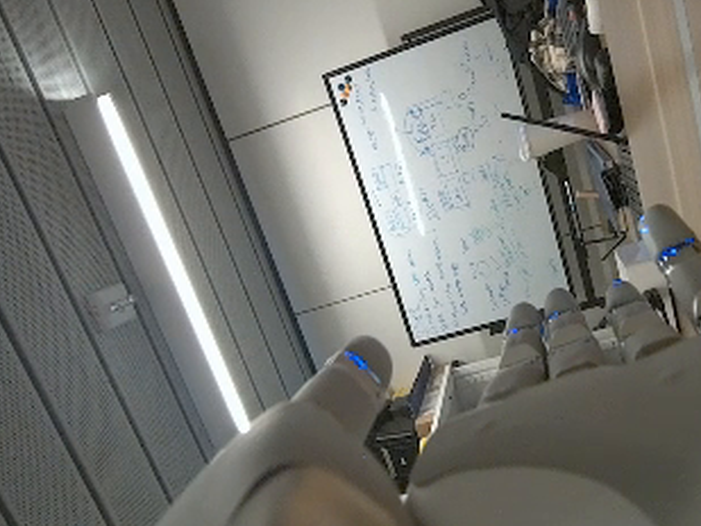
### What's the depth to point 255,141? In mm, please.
I'd estimate 2634 millimeters.

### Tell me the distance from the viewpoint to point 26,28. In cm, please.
About 187.9 centimeters from the camera.

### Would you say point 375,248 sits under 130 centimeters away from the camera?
No.

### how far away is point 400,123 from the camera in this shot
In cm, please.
Roughly 212.1 centimeters.

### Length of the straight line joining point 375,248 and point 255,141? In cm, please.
Somewhere around 74.9 centimeters.

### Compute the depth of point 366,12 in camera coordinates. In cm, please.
Looks like 229.6 centimeters.

